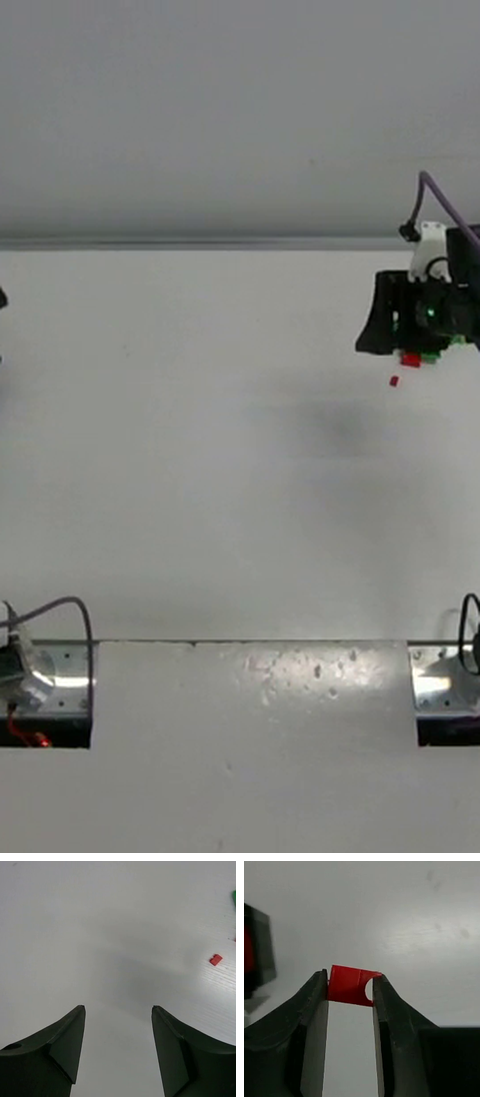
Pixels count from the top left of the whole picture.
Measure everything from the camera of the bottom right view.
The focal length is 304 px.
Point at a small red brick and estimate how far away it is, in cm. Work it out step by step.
Location: (347, 988)
Endpoints: (351, 1003), (356, 969)
Apparent size = √((356 - 351)² + (1003 - 969)²) = 34 px
Real size ≈ 1.5 cm
Distance = focal length × real size / apparent size = 304 × 1.5 / 34 = 13.4 cm
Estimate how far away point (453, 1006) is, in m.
0.384
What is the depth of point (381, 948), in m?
0.374
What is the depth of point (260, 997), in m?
0.356
